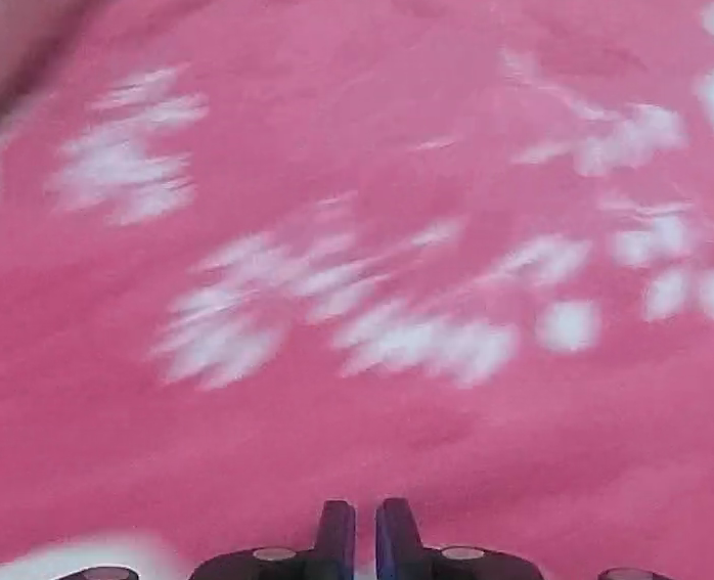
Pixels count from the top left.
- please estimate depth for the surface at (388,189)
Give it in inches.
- Somewhere near 10.1 inches.
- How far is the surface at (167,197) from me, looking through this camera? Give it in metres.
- 0.287 metres or so.
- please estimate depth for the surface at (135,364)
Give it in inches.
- 8.8 inches.
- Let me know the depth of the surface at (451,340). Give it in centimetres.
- Somewhere near 20.5 centimetres.
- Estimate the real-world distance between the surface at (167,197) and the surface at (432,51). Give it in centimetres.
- Somewhere around 13.1 centimetres.
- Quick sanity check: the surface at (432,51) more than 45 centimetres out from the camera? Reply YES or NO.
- NO
